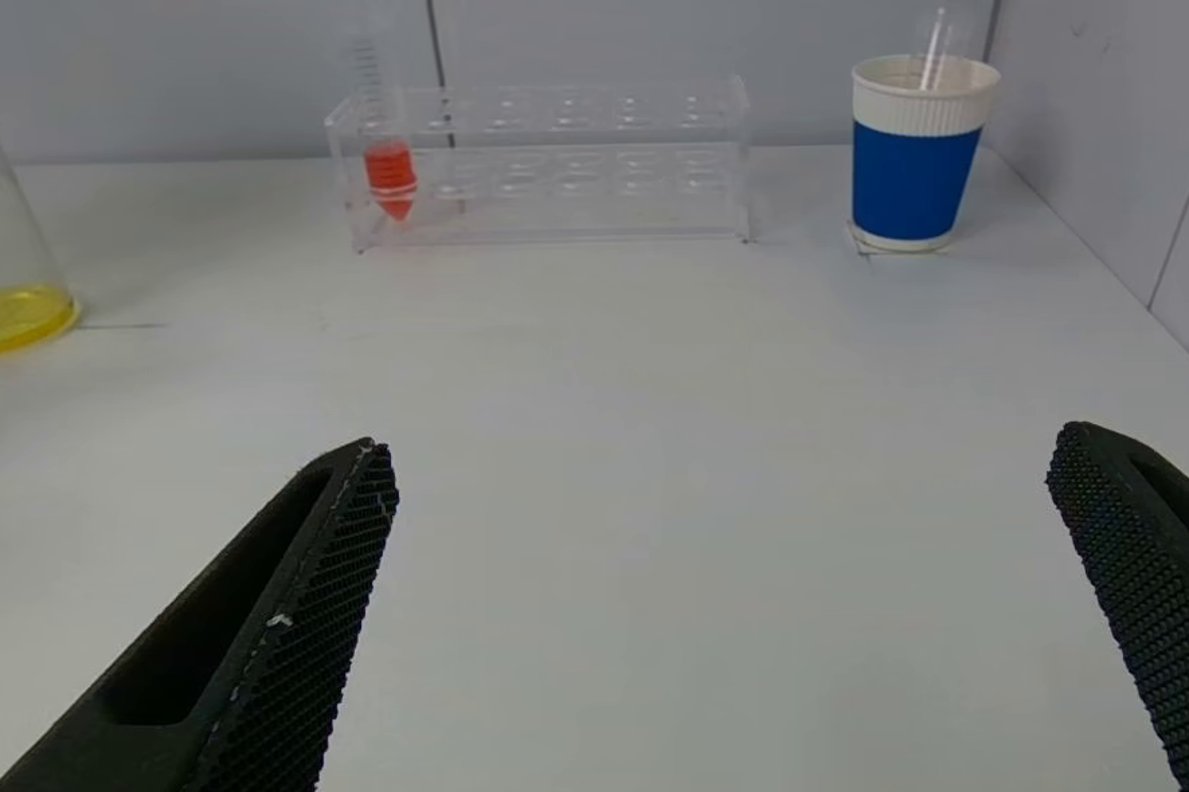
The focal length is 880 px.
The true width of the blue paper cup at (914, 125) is 6.3 cm.
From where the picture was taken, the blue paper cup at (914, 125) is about 45.0 cm away.
